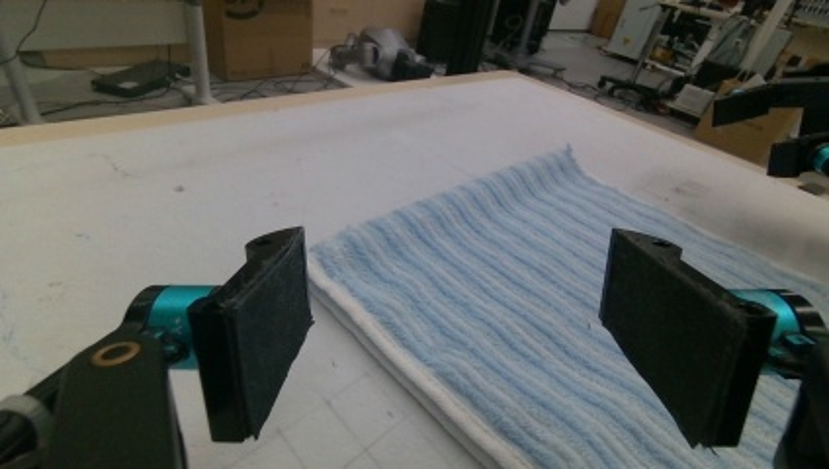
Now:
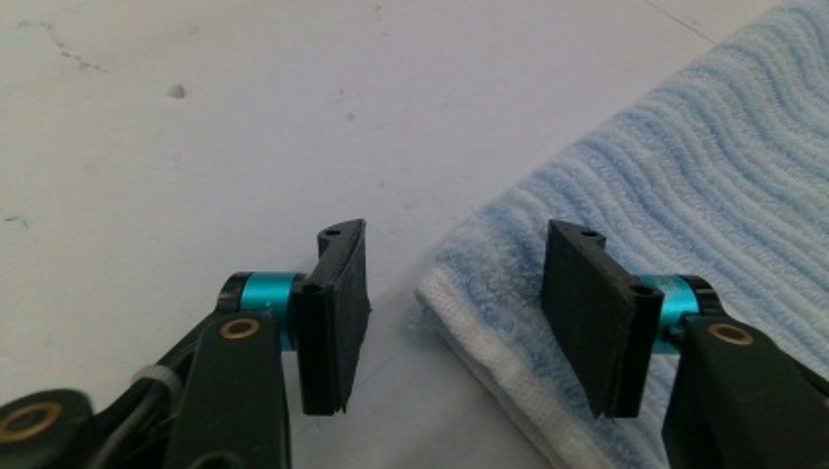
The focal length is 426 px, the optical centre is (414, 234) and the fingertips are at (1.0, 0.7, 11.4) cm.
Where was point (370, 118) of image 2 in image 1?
[287, 205]
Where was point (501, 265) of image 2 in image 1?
[339, 250]
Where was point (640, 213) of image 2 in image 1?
[415, 238]
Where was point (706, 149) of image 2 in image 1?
[454, 217]
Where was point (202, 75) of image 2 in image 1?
[194, 182]
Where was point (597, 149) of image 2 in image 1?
[396, 213]
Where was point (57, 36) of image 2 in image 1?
[112, 161]
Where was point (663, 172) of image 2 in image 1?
[430, 223]
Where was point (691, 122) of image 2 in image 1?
[446, 205]
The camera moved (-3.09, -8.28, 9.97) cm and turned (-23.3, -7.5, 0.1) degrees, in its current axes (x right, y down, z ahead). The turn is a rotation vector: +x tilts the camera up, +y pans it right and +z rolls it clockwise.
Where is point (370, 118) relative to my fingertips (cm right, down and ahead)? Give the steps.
In image 1: (287, 205)
Lens distortion: small
Without the rotation = (287, 205) rotated by (23.3, 7.5, -0.1) degrees = (335, 19)
Parallax in y = 19 - 118 = -99 px
Pixels from centre = 19 - 234 = -215 px
Depth = (focal length * move down - pixels from centre * move ahead) / parallax = (426 * (-8.28) - (-215) * 9.97) / (-99) = (-3527.28 - (-2143.55)) / (-99) = -1383.73 / (-99) = 14.0 cm
Right of the camera = (x - centre x) * depth / focal length = (370 - 414) * 14.0 / 426 = -1.4 cm
Down from the camera = (y - centre y) * depth / focal length = (118 - 234) * 14.0 / 426 = -3.8 cm
From the fingertips = (right, down, depth) - fingertips = (-1.4, -3.8, 14.0) - (1.0, 0.7, 11.4) = (-2.4, -4.5, 2.6) cm
Between the fingers? no
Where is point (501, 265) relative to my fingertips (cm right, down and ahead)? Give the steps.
In image 1: (339, 250)
Lens distortion: small
Without the rotation = (339, 250) rotated by (23.3, 7.5, -0.1) degrees = (393, 70)
Parallax in y = 70 - 265 = -195 px
Pixels from centre = 70 - 234 = -164 px
Depth = (focal length * move down - pixels from centre * move ahead) / parallax = (426 * (-8.28) - (-164) * 9.97) / (-195) = (-3527.28 - (-1635.08)) / (-195) = -1892.2 / (-195) = 9.7 cm
Right of the camera = (x - centre x) * depth / focal length = (501 - 414) * 9.7 / 426 = 2.0 cm
Down from the camera = (y - centre y) * depth / focal length = (265 - 234) * 9.7 / 426 = 0.7 cm
From the fingertips = (right, down, depth) - fingertips = (2.0, 0.7, 9.7) - (1.0, 0.7, 11.4) = (1.0, 0.0, -1.7) cm
Between the fingers? yes
